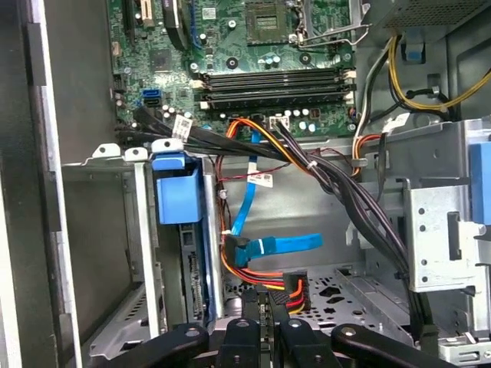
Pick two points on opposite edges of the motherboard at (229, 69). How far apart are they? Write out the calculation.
Physical size ≈ 23.9 cm
Edges: (113, 69), (352, 69)
Size in the image = 352 − 113 = 239 px
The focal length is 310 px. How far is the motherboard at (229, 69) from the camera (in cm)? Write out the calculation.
Depth = focal length × physical size ÷ size in the image = 310 × 23.9 ÷ 239 = 31.0 cm
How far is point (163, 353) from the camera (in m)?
0.094
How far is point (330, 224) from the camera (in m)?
0.335
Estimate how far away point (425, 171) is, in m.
0.210
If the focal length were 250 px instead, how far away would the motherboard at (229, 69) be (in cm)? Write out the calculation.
Depth = focal length × physical size ÷ size in the image = 250 × 23.9 ÷ 239 = 25.0 cm
